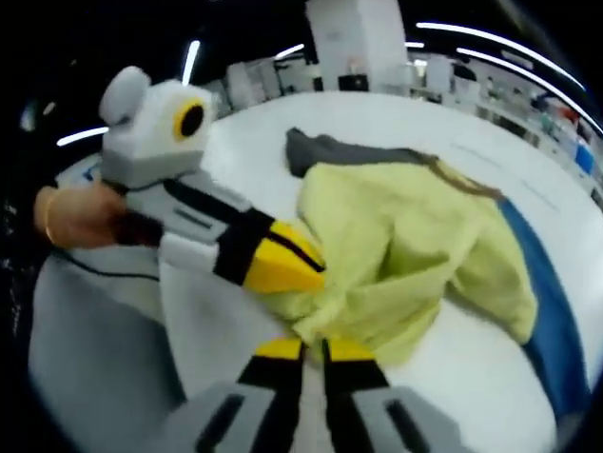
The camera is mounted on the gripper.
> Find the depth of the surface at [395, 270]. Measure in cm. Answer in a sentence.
The surface at [395, 270] sits 12.8 cm from the camera.
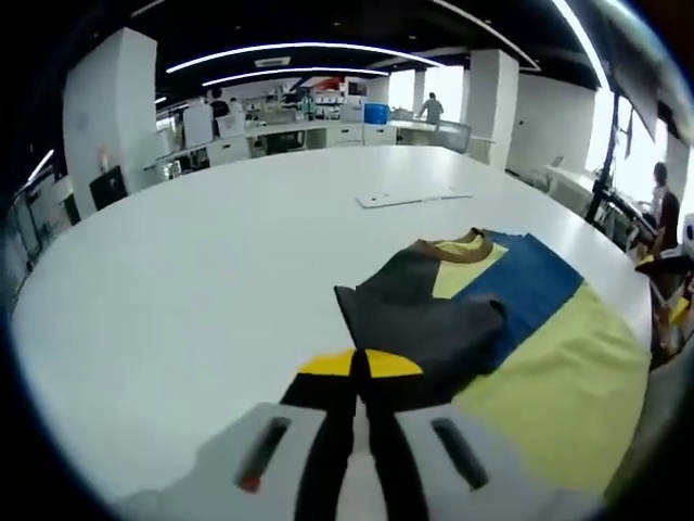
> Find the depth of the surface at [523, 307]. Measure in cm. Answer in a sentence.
The surface at [523, 307] sits 21.8 cm from the camera.
